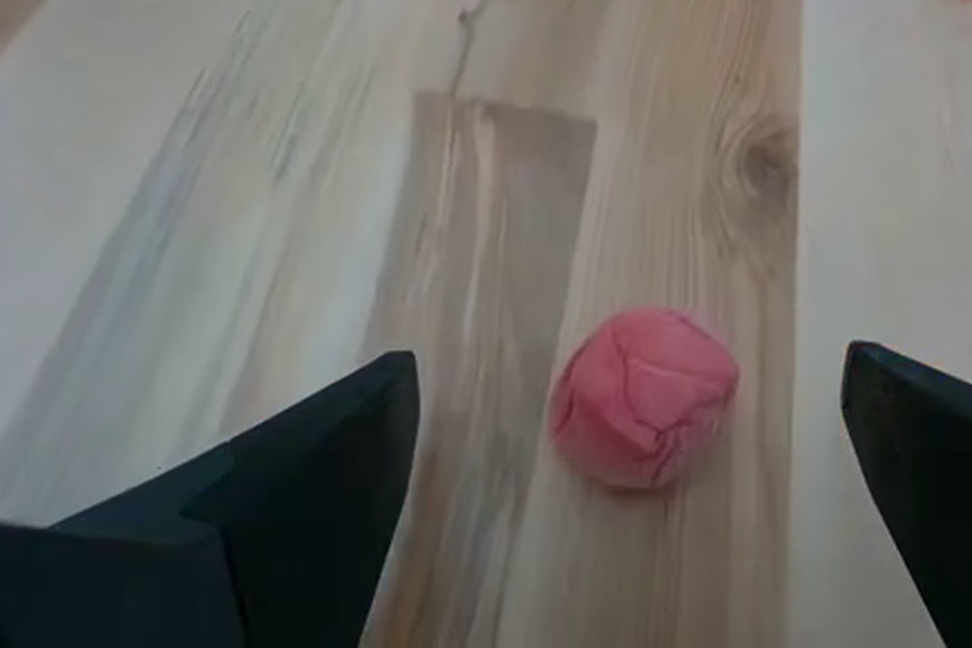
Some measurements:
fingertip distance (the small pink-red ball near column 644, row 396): 0.5 centimeters
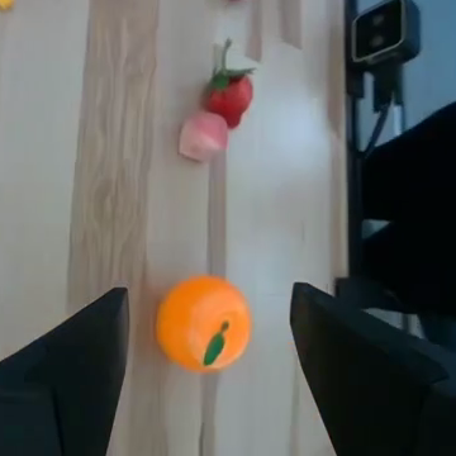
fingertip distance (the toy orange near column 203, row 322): 10.2 centimeters
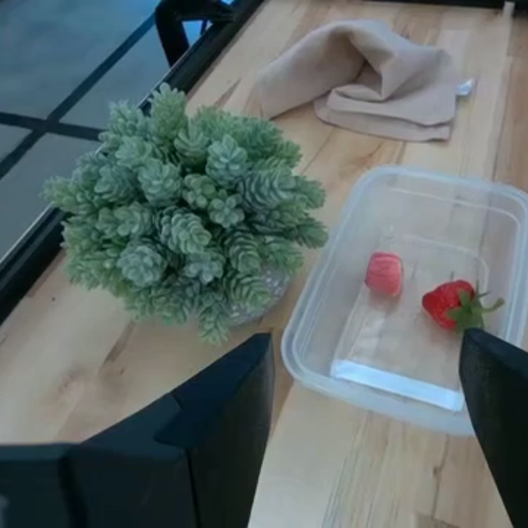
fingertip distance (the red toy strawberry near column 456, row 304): 20.1 centimeters
